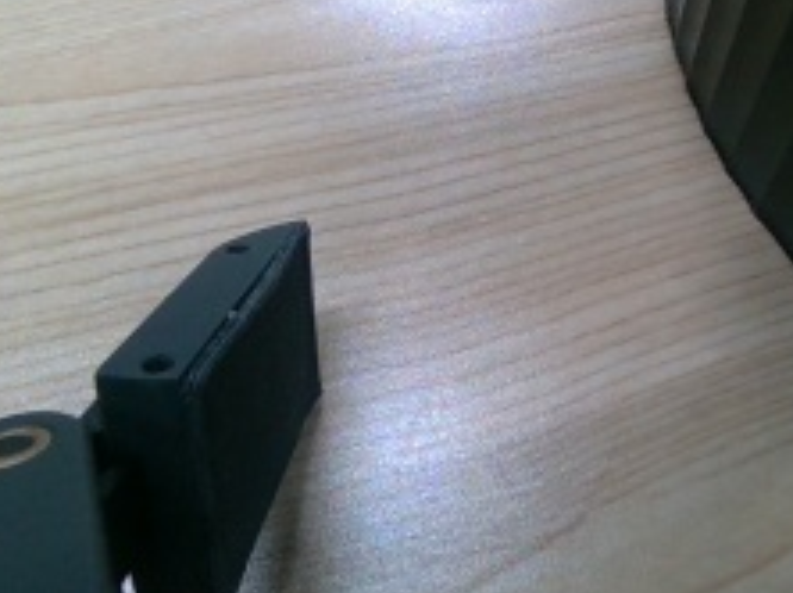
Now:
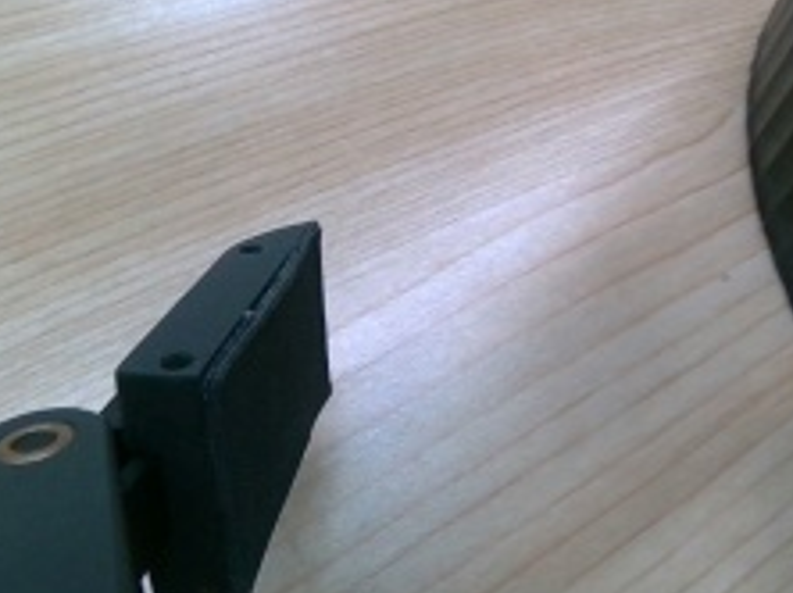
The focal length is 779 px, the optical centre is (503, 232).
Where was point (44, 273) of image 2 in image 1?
[705, 292]
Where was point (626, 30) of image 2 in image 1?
out of view
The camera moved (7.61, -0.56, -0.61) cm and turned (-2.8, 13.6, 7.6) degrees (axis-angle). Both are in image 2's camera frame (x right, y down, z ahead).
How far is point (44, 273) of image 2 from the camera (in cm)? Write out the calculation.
Match in image 1: (705, 292)
Lens distortion: small
Without the rotation = (705, 292) rotated by (2.8, -13.6, -7.6) degrees = (519, 238)
Disparity in x = 519 - 44 = 475 px
Pixels from centre = 519 - 503 = 16 px
Depth = (focal length * move right - pixels from centre * move ahead) / disparity = (779 * 7.61 - 16 * (-0.61)) / 475 = (5928.19 - (-9.76)) / 475 = 5937.95 / 475 = 12.5 cm
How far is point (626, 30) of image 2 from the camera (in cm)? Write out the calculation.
Match in image 1: out of view, so can't triangulate
Depth by eye: about 17.3 cm
